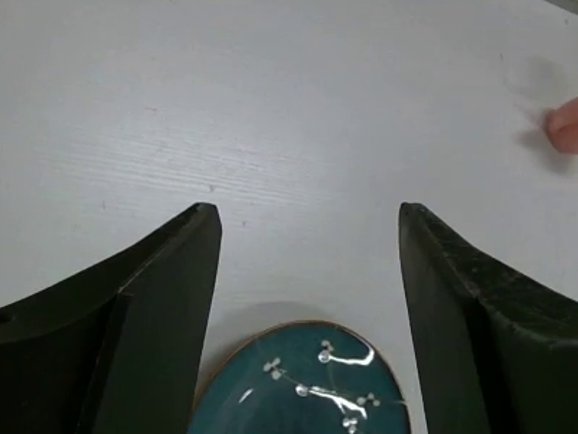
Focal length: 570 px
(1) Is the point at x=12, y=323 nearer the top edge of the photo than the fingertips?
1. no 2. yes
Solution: 1
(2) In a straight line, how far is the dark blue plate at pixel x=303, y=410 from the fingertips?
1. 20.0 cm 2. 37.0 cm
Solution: 2
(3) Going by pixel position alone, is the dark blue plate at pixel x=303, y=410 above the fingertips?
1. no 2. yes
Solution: 1
